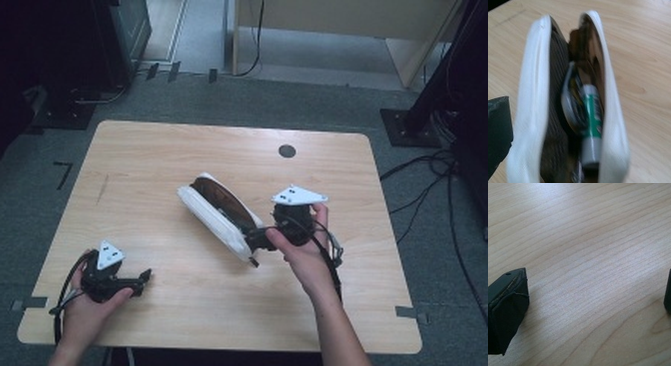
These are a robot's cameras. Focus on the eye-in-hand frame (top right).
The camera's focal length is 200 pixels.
**Distance of the green-and-silver tube seen at column 592, row 121 from the lens? In inches, please. Just the number.**
8.4

**Am I right that the spot at pixel column 506, row 59 is closer to the camera than the spot at pixel column 504, row 5, or not?**
yes

**camera to the spot at pixel column 608, row 127 distance pls
In inches, please. Just the number.**
5.3

**what depth is the spot at pixel column 657, row 67 at
In inches, please. Just the number.**
11.5

**does the spot at pixel column 504, row 19 sit further than 30 inches away from the lens**
no

**what depth is the spot at pixel column 566, row 145 at
In inches, please. Just the number.**
7.1

